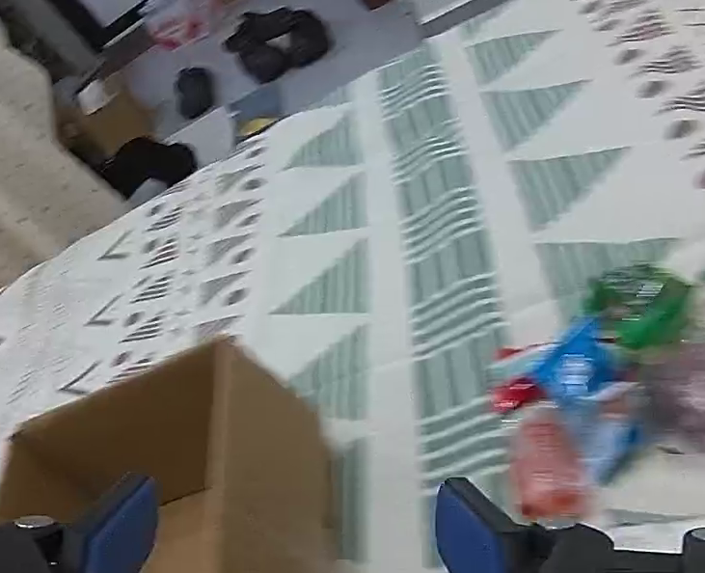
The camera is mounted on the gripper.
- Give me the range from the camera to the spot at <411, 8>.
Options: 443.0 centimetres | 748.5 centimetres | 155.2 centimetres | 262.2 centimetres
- 155.2 centimetres
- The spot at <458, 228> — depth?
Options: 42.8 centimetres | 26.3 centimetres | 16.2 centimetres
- 42.8 centimetres
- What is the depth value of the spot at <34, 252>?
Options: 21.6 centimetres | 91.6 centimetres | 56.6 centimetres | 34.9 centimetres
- 91.6 centimetres
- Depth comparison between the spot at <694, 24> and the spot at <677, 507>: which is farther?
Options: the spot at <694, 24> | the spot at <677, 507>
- the spot at <694, 24>
